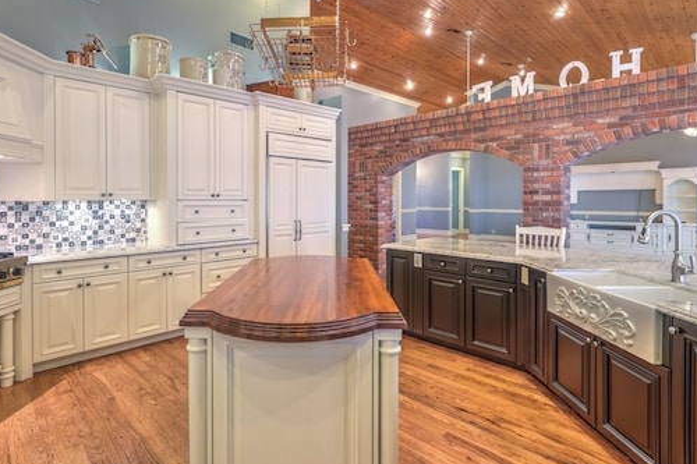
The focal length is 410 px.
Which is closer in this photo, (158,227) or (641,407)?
(641,407)

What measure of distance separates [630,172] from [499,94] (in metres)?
3.04

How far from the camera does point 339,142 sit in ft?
19.3

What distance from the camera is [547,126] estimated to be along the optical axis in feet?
13.5

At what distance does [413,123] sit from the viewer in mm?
5377

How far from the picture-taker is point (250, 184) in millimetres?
4324

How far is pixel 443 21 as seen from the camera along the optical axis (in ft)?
18.4

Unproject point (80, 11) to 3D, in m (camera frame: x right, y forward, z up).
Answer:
(-2.39, 3.45, 1.96)

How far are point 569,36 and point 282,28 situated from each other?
16.8 feet

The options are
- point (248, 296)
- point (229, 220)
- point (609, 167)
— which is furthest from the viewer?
point (609, 167)

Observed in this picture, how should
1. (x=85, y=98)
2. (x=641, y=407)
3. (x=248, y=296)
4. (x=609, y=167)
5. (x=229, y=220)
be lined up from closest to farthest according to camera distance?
(x=248, y=296) → (x=641, y=407) → (x=85, y=98) → (x=229, y=220) → (x=609, y=167)

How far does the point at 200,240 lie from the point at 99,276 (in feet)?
3.14

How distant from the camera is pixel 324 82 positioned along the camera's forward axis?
2.71m

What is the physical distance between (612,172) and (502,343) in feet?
23.0

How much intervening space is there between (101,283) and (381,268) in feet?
12.5

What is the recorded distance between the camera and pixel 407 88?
28.7 ft

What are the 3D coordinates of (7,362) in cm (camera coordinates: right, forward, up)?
(-240, 274, -92)

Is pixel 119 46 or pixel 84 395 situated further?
pixel 119 46

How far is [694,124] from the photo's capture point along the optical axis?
11.1 ft

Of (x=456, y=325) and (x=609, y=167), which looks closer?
(x=456, y=325)

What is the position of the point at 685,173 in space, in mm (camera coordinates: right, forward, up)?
(6106, 7792, 1077)

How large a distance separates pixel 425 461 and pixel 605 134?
10.6 feet

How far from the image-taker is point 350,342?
4.95ft
